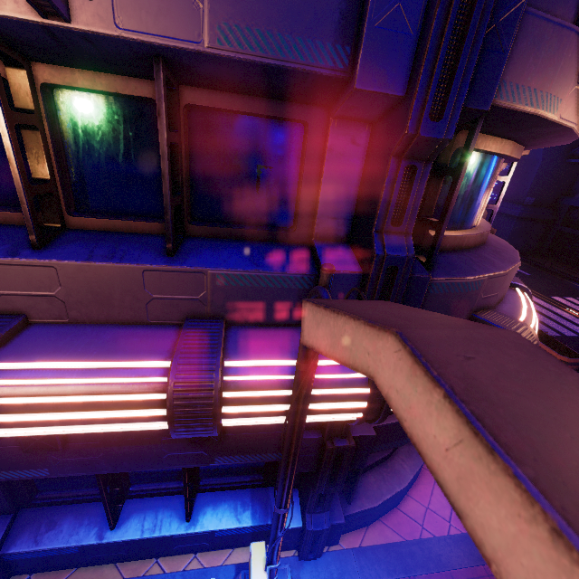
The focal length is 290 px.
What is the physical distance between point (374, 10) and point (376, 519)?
7674 mm

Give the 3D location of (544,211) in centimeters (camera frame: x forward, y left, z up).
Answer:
(2756, -2425, 745)

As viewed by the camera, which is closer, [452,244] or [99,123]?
[99,123]

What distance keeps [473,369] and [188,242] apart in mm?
2993

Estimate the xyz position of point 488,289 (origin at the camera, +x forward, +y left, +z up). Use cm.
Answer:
(383, -264, -1)

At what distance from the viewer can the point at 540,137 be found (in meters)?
3.52

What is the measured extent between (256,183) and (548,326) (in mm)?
18645

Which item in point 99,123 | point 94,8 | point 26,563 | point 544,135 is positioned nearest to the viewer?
point 94,8

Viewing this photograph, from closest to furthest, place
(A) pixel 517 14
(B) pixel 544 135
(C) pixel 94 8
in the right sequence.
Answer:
(C) pixel 94 8, (A) pixel 517 14, (B) pixel 544 135

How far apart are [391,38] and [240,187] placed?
1.83 meters

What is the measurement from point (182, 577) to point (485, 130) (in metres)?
7.70

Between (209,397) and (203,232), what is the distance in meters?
1.75

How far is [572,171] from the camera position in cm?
2653

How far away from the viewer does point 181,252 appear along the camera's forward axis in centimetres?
294

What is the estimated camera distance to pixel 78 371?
233 centimetres

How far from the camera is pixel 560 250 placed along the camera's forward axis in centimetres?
2794

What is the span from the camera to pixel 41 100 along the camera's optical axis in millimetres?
2496

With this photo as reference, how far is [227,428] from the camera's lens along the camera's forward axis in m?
3.80

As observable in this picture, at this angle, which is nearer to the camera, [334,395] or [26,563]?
[334,395]

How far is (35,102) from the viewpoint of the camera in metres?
2.46

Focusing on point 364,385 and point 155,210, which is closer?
point 364,385

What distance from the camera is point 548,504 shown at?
0.32 meters

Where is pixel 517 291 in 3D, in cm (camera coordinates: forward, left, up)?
(511, -402, -4)
